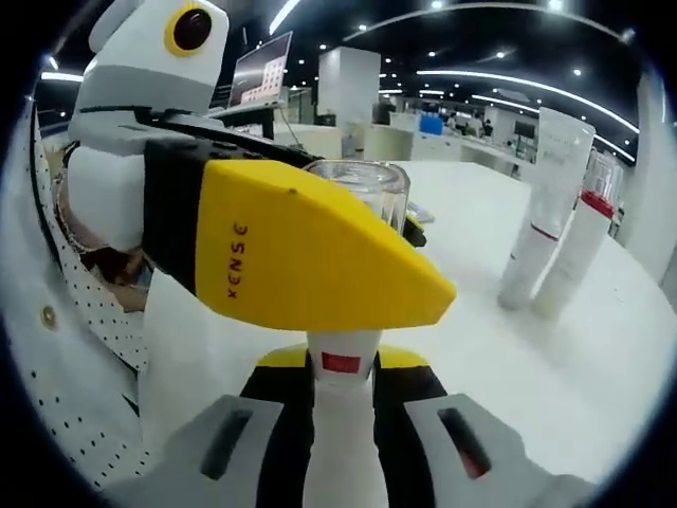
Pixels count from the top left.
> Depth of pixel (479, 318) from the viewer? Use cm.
Approximately 19.9cm
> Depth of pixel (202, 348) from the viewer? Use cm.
Approximately 16.0cm
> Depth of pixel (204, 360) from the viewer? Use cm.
Approximately 15.1cm
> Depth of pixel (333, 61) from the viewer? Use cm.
Approximately 372.1cm
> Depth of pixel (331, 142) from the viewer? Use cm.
Approximately 208.3cm
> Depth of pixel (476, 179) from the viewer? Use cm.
Approximately 69.9cm
